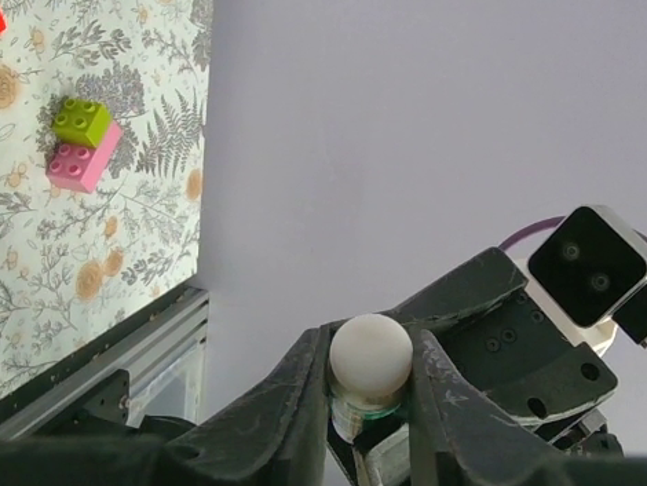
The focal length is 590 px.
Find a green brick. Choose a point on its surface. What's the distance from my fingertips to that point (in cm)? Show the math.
Where the fingertips would meet: pixel (365, 334), depth ≈ 14.9 cm
Green brick: pixel (81, 123), depth ≈ 46.7 cm
Ahead = object depth − fingertip depth = 46.7 − 14.9 = 31.8 cm
Right of the fingertips ≈ -23.0 cm
Down from the fingertips ≈ -12.7 cm
Distance = √(ahead² + right² + down²) = √(31.8² + (-23.0)² + (-12.7)²) = 41.2 cm
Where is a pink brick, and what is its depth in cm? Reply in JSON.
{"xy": [77, 164], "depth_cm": 47.2}
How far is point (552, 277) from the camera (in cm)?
26.7
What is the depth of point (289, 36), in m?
0.718
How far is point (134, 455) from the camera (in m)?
0.033
